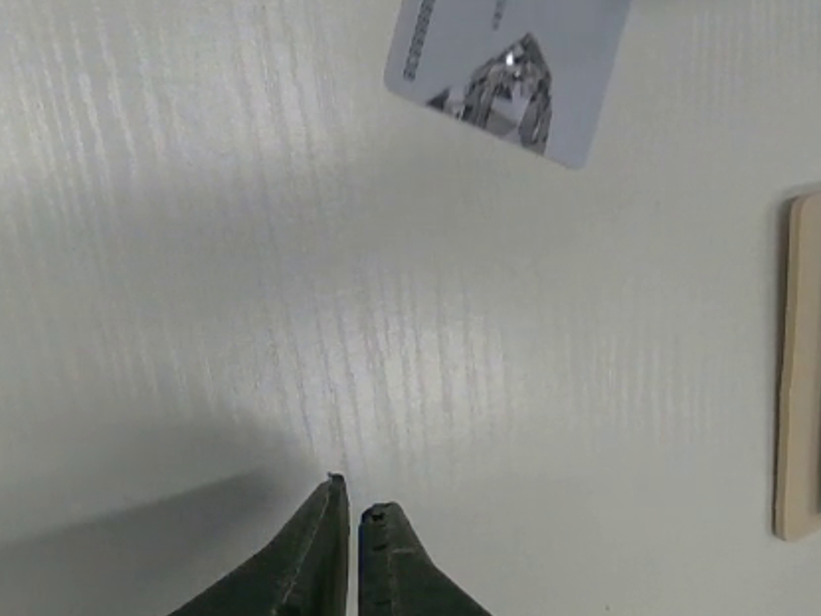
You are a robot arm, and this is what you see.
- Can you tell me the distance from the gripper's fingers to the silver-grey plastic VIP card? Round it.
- About 4 inches from the silver-grey plastic VIP card.
